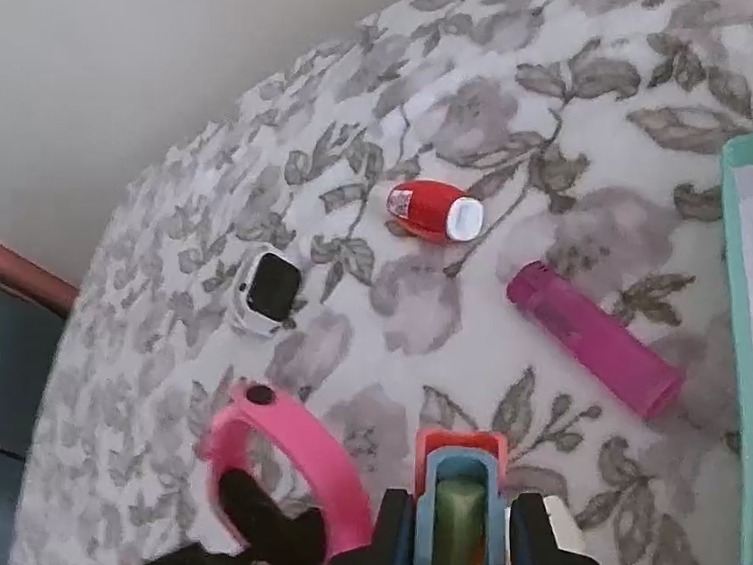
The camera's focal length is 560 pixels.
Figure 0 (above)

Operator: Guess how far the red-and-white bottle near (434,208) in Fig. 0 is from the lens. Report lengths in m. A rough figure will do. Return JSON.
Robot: {"value_m": 0.25}
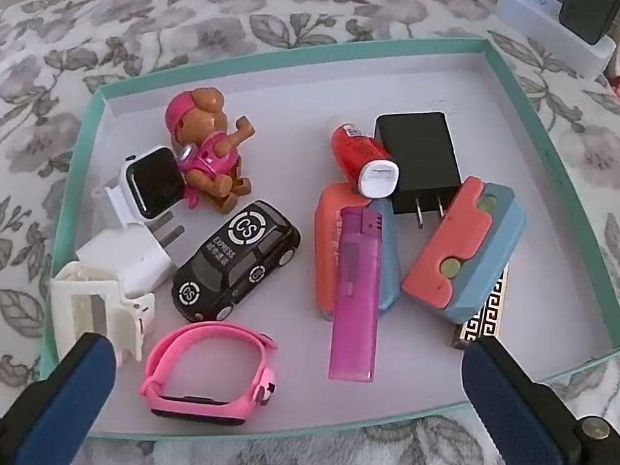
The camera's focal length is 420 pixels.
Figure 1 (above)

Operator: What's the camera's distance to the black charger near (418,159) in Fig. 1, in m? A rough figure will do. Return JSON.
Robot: {"value_m": 0.22}
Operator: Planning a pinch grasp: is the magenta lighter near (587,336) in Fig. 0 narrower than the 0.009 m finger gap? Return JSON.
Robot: {"value": false}
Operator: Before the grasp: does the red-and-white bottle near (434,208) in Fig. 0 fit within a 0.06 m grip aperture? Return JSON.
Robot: {"value": true}
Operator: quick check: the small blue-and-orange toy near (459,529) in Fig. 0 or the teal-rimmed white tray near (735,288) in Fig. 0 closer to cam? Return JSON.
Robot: {"value": "small blue-and-orange toy"}
